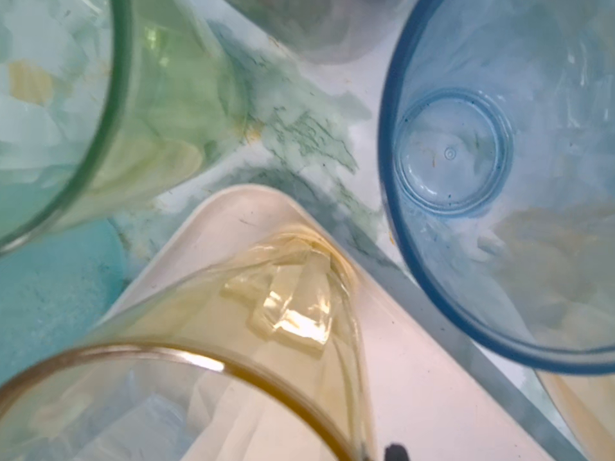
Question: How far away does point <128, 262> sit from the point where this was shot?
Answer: Approx. 9 inches

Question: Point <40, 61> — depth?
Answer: Approx. 9 inches

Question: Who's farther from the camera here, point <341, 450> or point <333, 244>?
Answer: Point <333, 244>

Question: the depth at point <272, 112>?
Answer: Approx. 9 inches

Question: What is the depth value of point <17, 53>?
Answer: Approx. 9 inches

